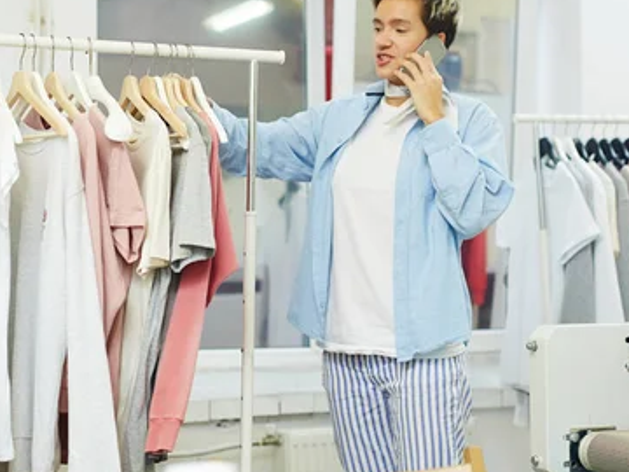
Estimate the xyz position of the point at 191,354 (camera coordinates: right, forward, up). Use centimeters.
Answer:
(-25, 240, -23)

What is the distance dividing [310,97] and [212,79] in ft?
1.10

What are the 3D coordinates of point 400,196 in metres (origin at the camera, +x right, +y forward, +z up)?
(0.19, 2.64, 0.09)

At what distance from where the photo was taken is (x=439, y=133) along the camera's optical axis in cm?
258

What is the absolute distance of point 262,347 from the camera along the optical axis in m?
3.90

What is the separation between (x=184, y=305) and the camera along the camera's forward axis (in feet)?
7.96

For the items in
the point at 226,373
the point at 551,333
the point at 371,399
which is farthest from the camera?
the point at 226,373

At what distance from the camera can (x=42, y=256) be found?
91.7 inches

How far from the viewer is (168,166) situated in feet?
7.96

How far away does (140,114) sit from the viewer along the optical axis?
260 centimetres

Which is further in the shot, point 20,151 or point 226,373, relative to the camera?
point 226,373

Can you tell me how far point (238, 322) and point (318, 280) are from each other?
1.19 metres

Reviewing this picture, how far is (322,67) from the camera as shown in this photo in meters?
3.93

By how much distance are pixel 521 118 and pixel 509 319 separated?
61cm

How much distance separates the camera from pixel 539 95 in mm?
4191

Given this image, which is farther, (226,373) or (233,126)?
(226,373)

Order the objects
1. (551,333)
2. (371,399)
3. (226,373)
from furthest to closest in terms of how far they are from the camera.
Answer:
(226,373), (371,399), (551,333)

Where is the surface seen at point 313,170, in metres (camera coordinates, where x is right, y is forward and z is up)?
(0.00, 2.87, 0.16)

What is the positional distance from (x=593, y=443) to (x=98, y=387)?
36.8 inches

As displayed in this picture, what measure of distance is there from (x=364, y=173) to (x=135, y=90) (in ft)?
1.76

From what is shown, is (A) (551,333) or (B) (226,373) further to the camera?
(B) (226,373)

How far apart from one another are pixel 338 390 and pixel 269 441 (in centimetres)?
99

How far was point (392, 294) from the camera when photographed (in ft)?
8.57
